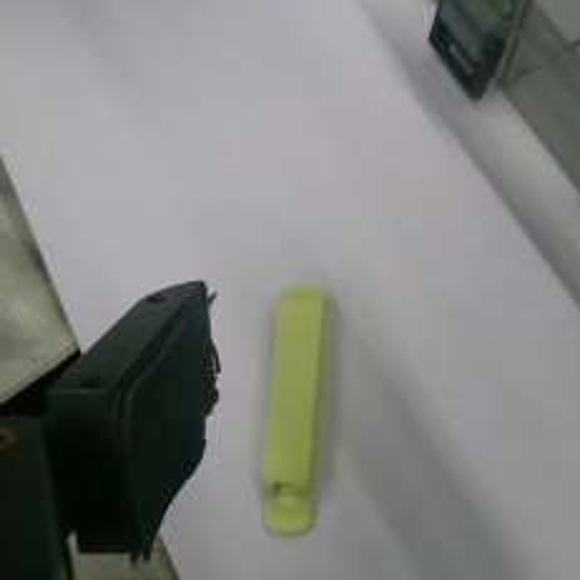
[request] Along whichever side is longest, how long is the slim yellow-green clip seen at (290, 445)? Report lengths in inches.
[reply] about 2.6 in
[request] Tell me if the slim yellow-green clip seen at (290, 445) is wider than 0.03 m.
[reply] no
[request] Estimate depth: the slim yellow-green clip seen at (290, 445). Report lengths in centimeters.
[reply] about 14.6 cm
